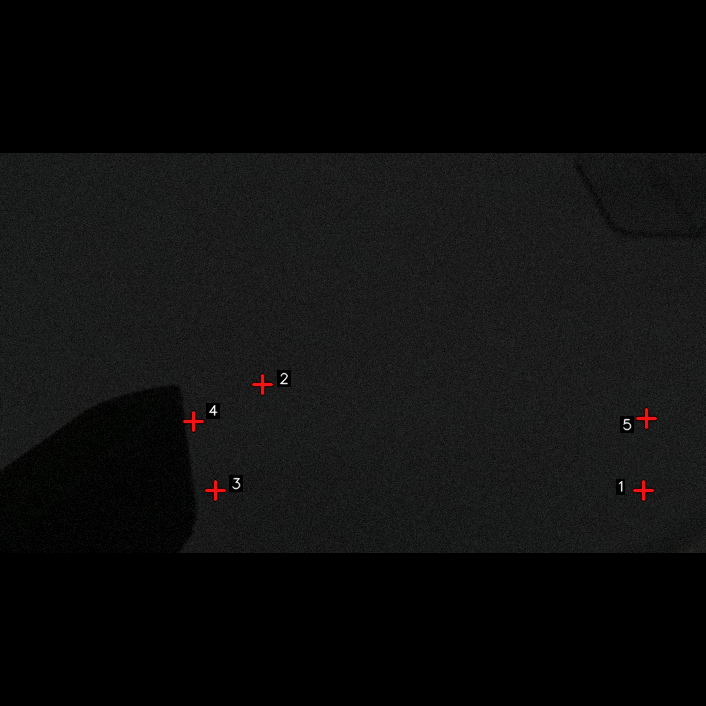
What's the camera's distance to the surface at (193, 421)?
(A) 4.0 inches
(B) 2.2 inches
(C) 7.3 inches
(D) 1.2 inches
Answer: (C) 7.3 inches
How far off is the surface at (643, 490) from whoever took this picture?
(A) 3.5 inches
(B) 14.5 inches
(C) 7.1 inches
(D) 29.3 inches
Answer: (C) 7.1 inches
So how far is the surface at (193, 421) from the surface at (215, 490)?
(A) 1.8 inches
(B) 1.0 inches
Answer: (B) 1.0 inches
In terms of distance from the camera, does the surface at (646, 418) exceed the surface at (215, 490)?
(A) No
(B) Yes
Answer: (B) Yes
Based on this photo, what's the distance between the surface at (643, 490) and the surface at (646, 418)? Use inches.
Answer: 1.2 inches.
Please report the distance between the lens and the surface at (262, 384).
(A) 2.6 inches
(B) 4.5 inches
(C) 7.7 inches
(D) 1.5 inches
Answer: (C) 7.7 inches
